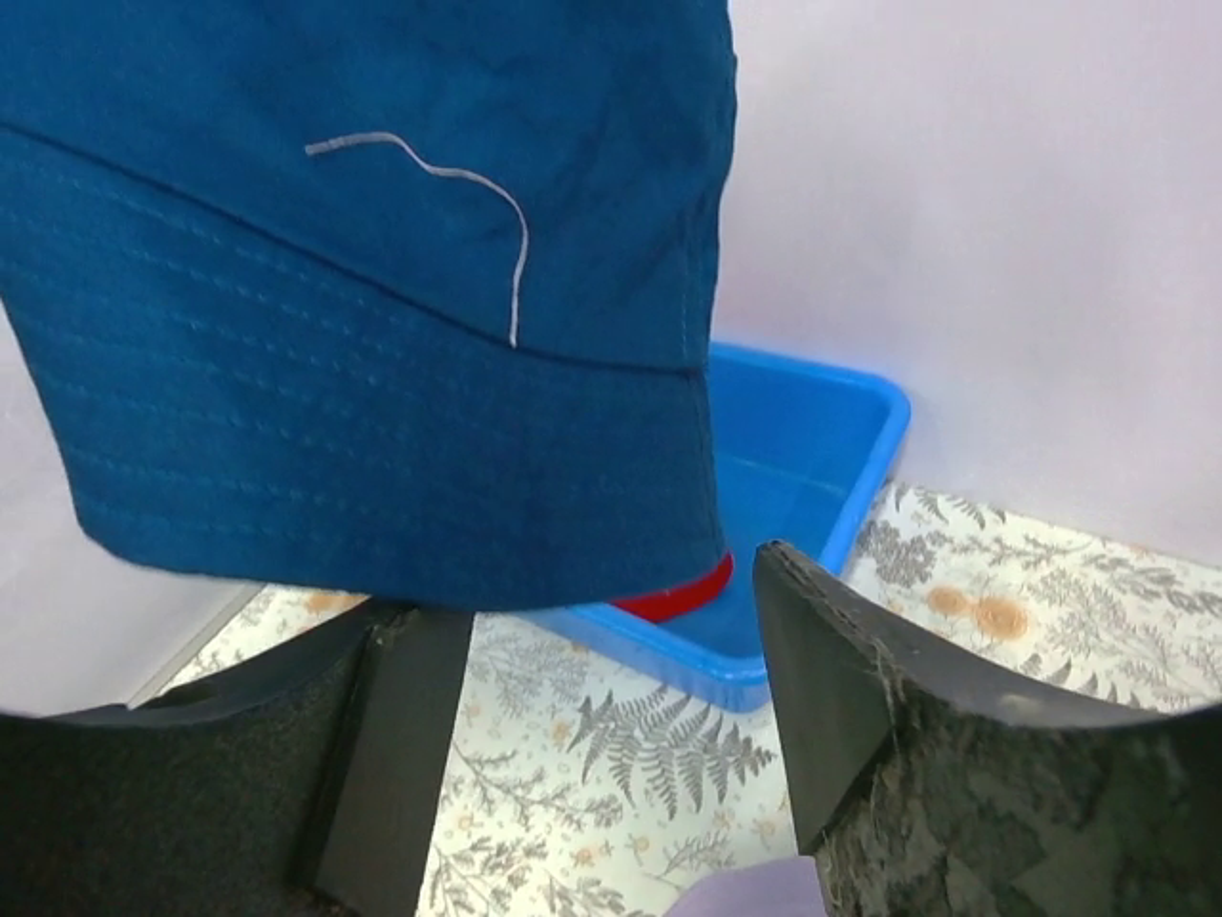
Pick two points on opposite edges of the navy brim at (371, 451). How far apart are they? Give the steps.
Actual span ≈ 14.1 cm
Endpoints: (13, 326), (707, 568)
Apparent span = √((707 - 13)² + (568 - 326)²) = 735 px
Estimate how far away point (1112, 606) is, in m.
0.583
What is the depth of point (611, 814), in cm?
54.1
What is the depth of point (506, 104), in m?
0.129
